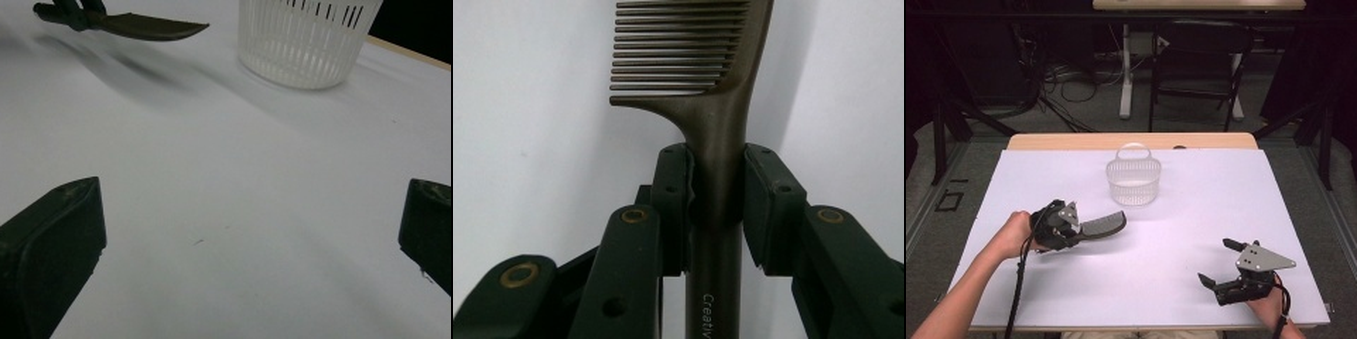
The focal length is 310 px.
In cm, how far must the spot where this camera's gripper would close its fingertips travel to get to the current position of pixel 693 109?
2.7

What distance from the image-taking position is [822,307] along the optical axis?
0.067 meters

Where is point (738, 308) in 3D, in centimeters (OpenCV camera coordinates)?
(2.0, 4.7, 10.2)

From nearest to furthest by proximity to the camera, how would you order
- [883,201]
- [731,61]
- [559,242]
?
[731,61], [883,201], [559,242]

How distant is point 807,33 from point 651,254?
0.404ft

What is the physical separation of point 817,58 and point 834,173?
2.01 inches

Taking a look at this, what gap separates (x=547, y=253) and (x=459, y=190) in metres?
0.055

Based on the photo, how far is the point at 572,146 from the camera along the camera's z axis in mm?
147

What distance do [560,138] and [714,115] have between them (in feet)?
0.277

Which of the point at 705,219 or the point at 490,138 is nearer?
the point at 705,219

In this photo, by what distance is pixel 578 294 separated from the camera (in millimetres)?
69

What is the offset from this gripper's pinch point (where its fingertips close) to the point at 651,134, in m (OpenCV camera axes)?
(-0.028, -0.018, 0.031)

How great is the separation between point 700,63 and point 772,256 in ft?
0.206

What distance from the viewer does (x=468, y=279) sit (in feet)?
0.496

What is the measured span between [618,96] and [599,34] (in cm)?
6.3

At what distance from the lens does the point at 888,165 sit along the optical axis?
0.412 ft

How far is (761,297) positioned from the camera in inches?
5.15

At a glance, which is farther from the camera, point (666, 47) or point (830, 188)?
point (830, 188)

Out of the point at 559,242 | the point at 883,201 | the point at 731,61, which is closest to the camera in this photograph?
the point at 731,61

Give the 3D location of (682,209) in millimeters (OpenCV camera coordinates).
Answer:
(1, 10, 78)

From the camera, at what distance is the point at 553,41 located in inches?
5.94

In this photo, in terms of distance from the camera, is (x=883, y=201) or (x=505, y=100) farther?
(x=505, y=100)

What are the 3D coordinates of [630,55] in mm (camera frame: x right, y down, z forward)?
(-16, -38, 102)

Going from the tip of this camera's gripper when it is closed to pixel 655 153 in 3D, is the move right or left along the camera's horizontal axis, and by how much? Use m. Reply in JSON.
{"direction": "left", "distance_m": 0.026}

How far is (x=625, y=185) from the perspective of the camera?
0.142 meters

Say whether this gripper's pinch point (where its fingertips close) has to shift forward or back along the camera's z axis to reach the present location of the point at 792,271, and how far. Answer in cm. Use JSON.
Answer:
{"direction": "back", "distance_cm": 2.9}

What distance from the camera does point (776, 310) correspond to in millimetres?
130
